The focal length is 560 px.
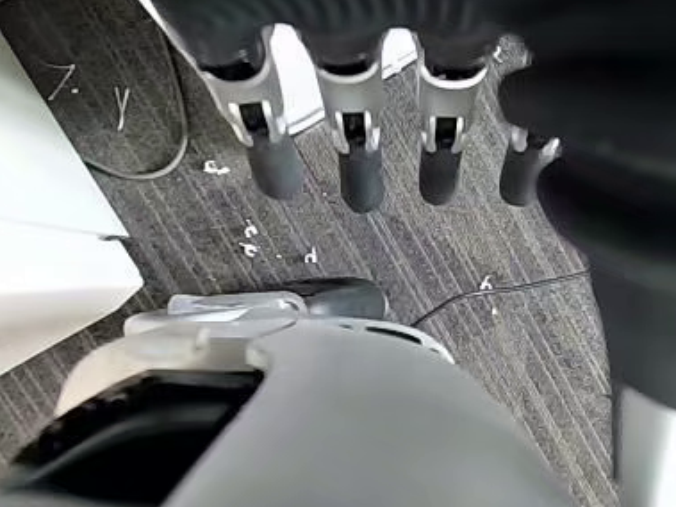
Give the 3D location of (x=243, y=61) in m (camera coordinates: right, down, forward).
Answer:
(-0.020, -0.042, 0.136)

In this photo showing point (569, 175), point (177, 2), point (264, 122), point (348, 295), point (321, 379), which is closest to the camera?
point (569, 175)

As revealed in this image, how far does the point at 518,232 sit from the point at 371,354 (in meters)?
0.58

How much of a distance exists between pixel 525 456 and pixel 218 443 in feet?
0.16

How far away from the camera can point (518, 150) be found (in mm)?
149

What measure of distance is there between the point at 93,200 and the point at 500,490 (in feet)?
2.15

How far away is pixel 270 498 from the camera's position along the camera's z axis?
0.244 ft

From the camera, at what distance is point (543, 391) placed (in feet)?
2.17

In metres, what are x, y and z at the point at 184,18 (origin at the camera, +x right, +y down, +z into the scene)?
(-0.021, -0.033, 0.089)

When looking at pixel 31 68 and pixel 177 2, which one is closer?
pixel 177 2

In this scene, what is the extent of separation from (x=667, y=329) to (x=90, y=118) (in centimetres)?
72.3

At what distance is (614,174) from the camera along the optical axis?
56 mm

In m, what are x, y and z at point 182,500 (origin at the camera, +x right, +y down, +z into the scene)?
(-0.020, 0.033, 0.076)

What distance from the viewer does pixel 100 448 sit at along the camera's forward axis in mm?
108

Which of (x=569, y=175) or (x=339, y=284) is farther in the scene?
(x=339, y=284)

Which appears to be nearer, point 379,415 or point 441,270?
point 379,415

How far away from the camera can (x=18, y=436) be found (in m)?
0.69

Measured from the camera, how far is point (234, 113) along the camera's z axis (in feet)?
0.53

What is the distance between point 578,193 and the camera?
6.1cm

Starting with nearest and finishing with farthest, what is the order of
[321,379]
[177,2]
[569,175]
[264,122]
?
[569,175] → [177,2] → [321,379] → [264,122]

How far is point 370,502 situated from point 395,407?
0.03m

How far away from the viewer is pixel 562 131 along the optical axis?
60mm

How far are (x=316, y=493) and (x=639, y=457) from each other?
0.143 ft
